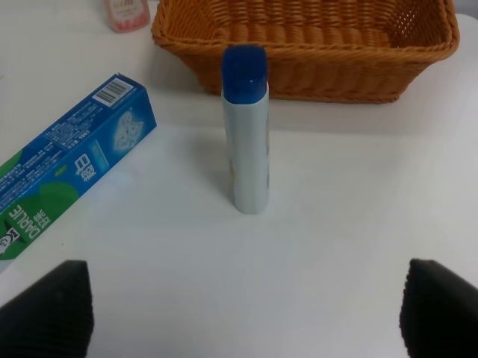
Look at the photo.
(1) How far must the jaws travel forward to reach the level of the blue-capped bottle? I need it in mm. Use a full sentence.
Solution: In the gripper's forward direction, the gap from the tips to the blue-capped bottle measures 221 millimeters.
